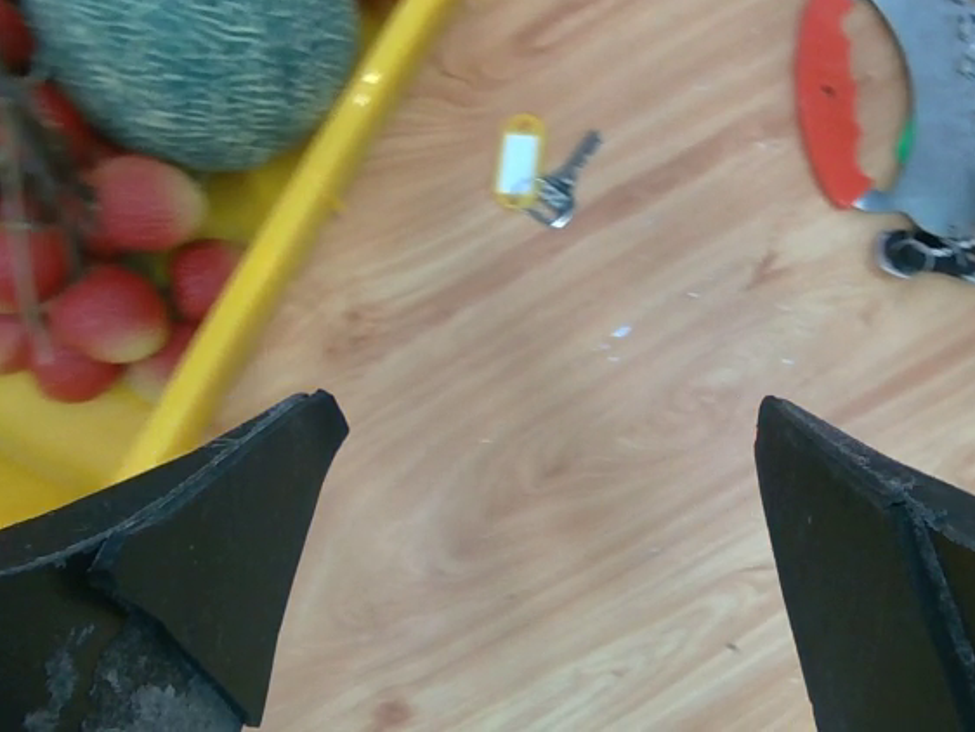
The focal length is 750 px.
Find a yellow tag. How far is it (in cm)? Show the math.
Pixel: (523, 137)
Opposite edges: (514, 207), (525, 115)
Apparent span = sqrt((525 - 514)^2 + (207 - 115)^2) = 93 px
Actual span ≈ 4.7 cm
Distance from the camera = focal length * actual span / apparent span = 750 * 4.7 / 93 = 37.9 cm
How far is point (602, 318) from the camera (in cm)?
35.4
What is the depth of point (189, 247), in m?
0.321
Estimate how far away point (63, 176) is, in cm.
27.6
